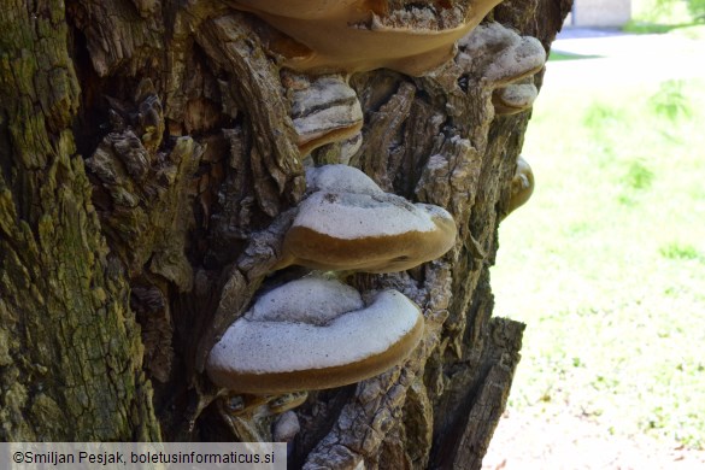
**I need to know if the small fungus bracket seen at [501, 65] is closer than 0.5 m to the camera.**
Nope.

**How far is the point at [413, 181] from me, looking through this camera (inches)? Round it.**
I'd estimate 37 in.

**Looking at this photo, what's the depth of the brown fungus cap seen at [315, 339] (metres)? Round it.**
Roughly 0.75 m from the viewpoint.

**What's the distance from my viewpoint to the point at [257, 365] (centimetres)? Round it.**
74 cm from the camera.

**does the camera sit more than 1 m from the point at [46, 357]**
Nope.

